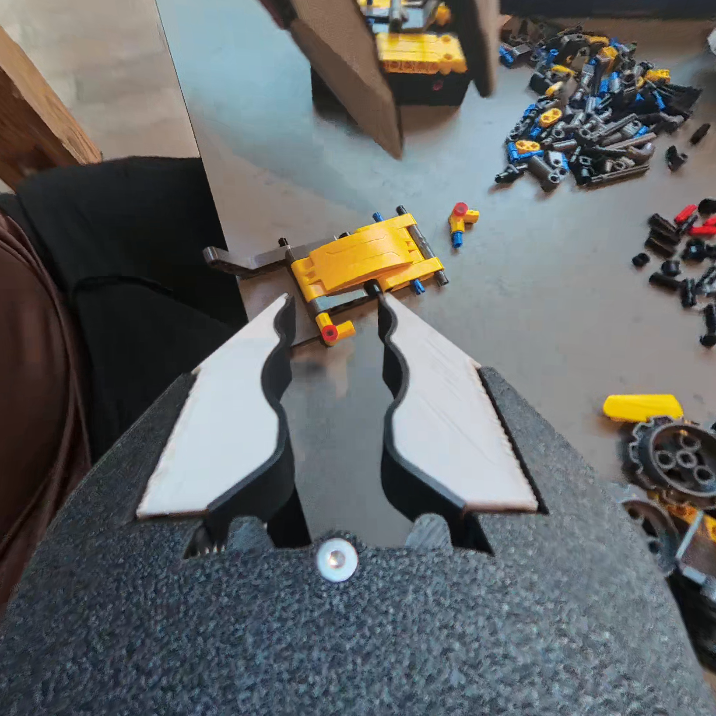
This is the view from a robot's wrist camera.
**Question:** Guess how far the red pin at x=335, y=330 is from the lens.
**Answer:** 17.0 cm

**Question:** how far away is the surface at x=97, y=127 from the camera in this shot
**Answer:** 100.3 cm

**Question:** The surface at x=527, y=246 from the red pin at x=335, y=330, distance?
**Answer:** 13.0 cm

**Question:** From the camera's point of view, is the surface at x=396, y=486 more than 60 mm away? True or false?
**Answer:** True

